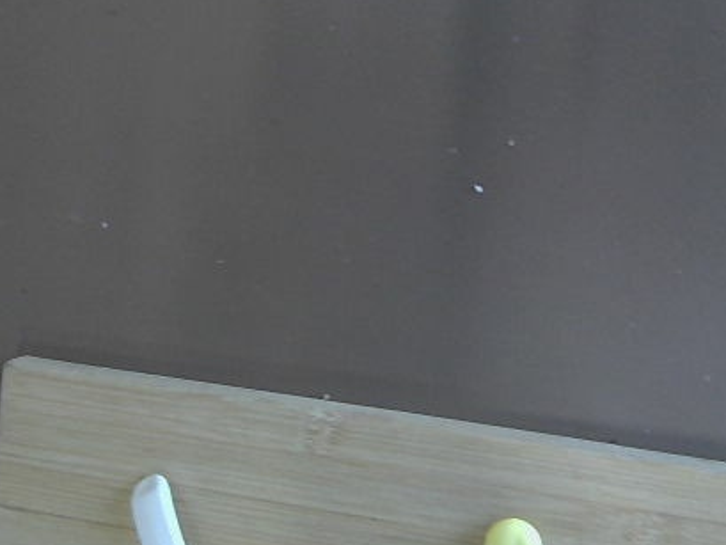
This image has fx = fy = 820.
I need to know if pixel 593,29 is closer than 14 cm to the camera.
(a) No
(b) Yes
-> a
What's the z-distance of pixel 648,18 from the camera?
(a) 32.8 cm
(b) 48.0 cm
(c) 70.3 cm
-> a
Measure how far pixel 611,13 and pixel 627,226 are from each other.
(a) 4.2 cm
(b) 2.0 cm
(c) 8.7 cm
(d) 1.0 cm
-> c
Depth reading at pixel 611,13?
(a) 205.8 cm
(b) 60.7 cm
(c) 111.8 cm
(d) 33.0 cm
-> d
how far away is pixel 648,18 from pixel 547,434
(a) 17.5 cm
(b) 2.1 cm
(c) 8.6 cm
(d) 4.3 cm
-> a
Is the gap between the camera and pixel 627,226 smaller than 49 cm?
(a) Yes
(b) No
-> a
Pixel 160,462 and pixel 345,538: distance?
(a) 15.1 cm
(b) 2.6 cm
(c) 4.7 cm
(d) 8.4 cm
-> d
